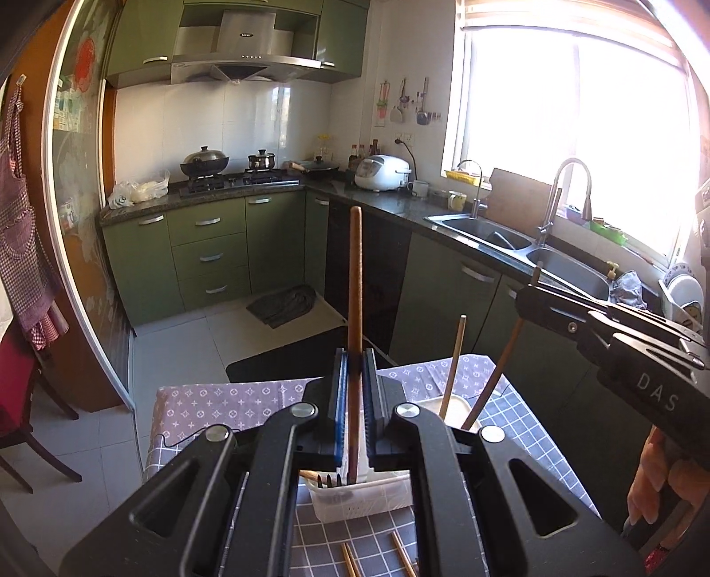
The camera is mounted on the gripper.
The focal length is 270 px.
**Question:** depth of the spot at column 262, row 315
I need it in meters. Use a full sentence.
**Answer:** In camera coordinates, the spot at column 262, row 315 has a depth of 1.73 m.

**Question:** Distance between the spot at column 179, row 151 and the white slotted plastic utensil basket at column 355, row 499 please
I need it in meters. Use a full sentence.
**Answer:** The segment joining the spot at column 179, row 151 and the white slotted plastic utensil basket at column 355, row 499 has a length of 2.10 m.

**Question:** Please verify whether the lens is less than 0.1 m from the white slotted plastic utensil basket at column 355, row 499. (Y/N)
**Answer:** N

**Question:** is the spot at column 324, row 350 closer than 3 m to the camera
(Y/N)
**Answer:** Y

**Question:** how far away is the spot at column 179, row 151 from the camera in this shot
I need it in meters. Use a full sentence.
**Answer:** Looking through the camera, the spot at column 179, row 151 is about 1.45 m away.

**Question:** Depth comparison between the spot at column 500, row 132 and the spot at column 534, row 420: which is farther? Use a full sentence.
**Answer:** Measured from the camera, the farther of the spot at column 500, row 132 and the spot at column 534, row 420 is the spot at column 500, row 132.

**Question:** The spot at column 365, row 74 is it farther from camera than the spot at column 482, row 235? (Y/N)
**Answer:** Y

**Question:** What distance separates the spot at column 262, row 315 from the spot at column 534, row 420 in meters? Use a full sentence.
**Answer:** Taking depth into account, the spot at column 262, row 315 and the spot at column 534, row 420 are 1.65 m apart.

